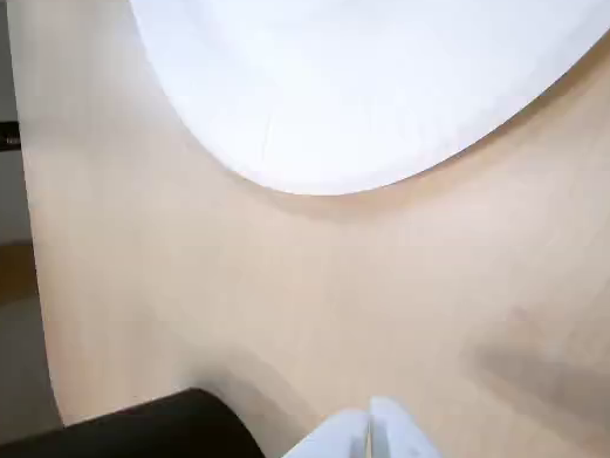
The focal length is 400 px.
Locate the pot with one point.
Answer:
(127,449)

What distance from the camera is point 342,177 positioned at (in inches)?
4.83

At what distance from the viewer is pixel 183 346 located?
222mm

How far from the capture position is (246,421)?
0.632 ft

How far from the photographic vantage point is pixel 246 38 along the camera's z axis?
0.141 meters

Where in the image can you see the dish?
[396, 45]

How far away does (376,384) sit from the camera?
5.39 inches

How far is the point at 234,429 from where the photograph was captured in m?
0.194

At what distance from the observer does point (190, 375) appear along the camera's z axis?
0.222 meters
